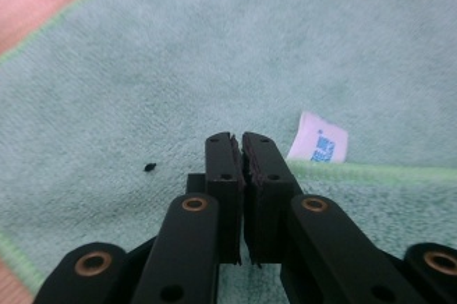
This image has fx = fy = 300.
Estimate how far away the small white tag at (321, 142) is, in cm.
12.7
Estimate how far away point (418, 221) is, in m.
0.103
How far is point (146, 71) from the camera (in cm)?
13.8
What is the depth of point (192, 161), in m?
0.123
